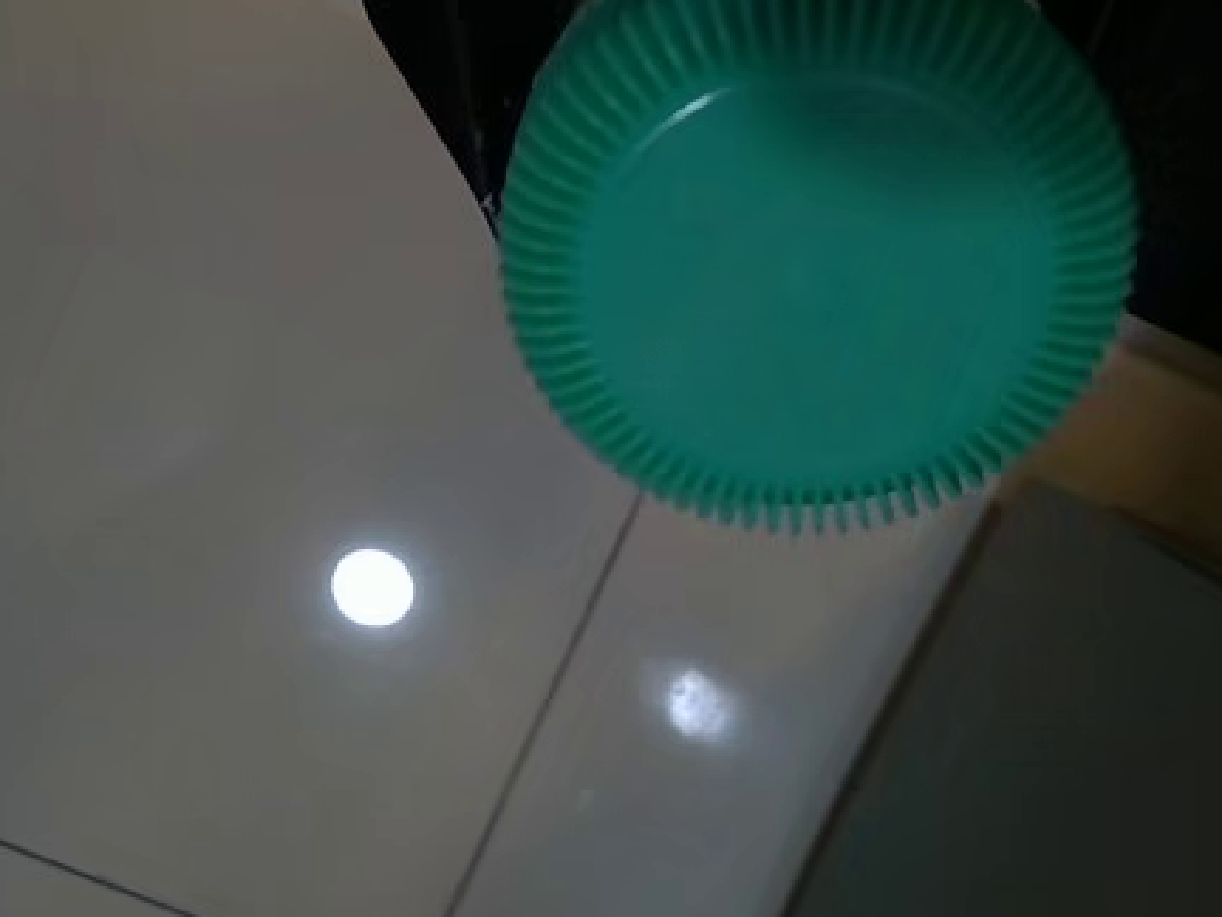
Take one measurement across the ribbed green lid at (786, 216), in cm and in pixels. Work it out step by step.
True size ≈ 3.7 cm
Endpoints: (504, 216), (1132, 216)
Size in the image = 1132 - 504 = 628 px
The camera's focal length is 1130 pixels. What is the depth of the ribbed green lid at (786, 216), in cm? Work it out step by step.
Distance from the camera = focal length · true size / size in the image = 1130 · 3.7 / 628 = 6.7 cm
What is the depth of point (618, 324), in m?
0.067
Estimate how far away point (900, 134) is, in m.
0.061
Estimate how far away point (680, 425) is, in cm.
7.0
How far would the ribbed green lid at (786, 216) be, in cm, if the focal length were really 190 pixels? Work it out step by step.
Distance from the camera = focal length · true size / size in the image = 190 · 3.7 / 628 = 1.1 cm
